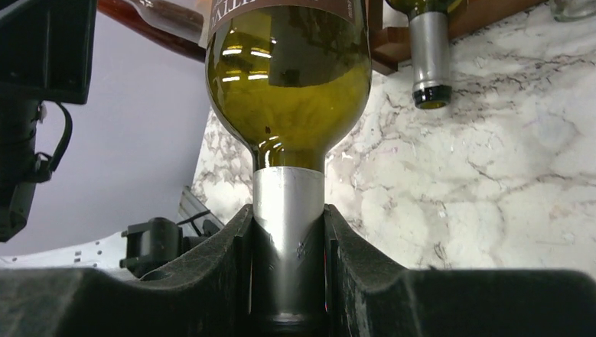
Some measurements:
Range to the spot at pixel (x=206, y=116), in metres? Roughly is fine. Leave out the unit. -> 0.80
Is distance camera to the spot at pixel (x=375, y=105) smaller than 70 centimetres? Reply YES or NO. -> YES
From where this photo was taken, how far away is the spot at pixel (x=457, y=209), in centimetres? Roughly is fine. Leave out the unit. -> 25
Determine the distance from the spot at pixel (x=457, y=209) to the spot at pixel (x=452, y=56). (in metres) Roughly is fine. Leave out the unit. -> 0.13
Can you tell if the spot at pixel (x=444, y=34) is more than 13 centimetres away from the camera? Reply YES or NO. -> YES
